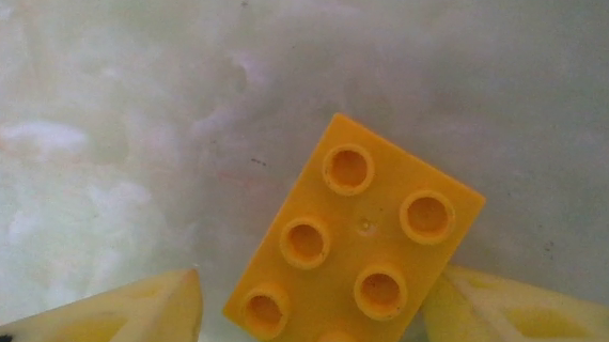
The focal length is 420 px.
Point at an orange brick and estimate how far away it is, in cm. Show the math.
Position in the image: (370, 224)
Opposite edges: (277, 215), (422, 301)
Apparent span = √((422 - 277)² + (301 - 215)²) = 169 px
Physical span ≈ 3.2 cm
Depth = focal length × physical span / apparent span = 420 × 3.2 / 169 = 8.0 cm
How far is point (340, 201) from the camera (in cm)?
8.1
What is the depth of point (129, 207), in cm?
11.2
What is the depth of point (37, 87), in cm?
11.9
